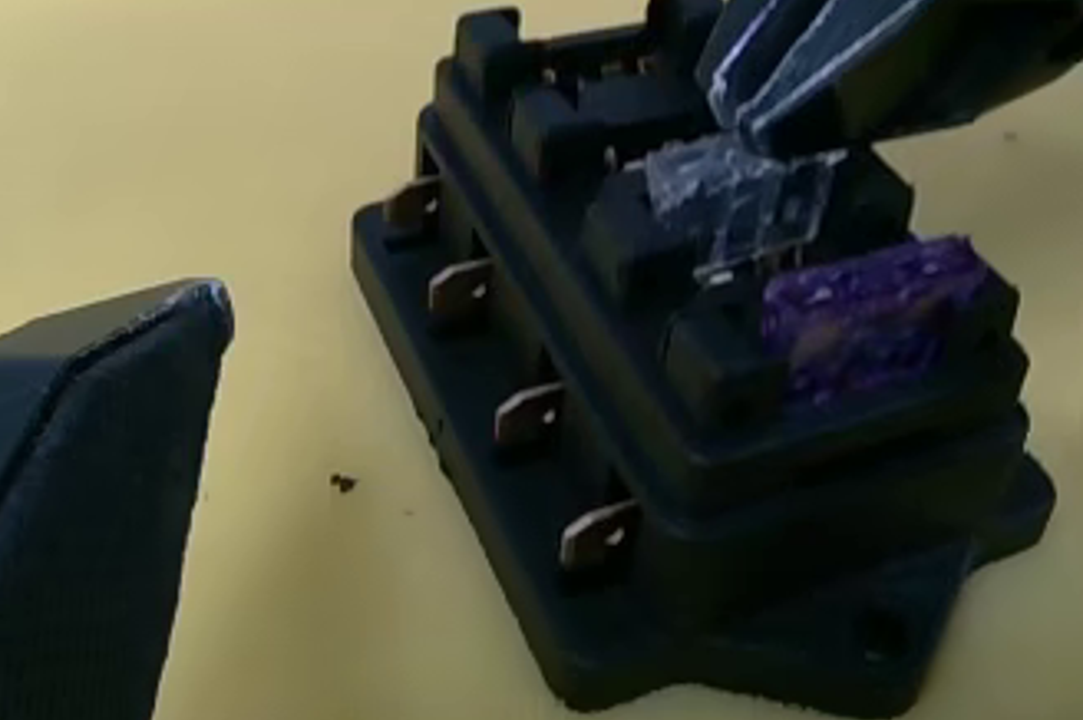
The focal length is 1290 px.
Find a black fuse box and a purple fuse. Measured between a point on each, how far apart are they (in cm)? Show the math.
Black fuse box: at (688, 520), depth ≈ 10.6 cm
Purple fuse: at (863, 322), depth ≈ 10.5 cm
Offset in the image plane ≈ 2.2 cm
Depth offset = 10.6 - 10.5 = 0.1 cm
Straight-line distance = √(offset in the image plane² + depth offset²) = √(2.2² + 0.1²) = 2.2 cm
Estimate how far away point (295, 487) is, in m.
0.133
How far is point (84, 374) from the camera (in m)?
0.077
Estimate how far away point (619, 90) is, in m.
0.134
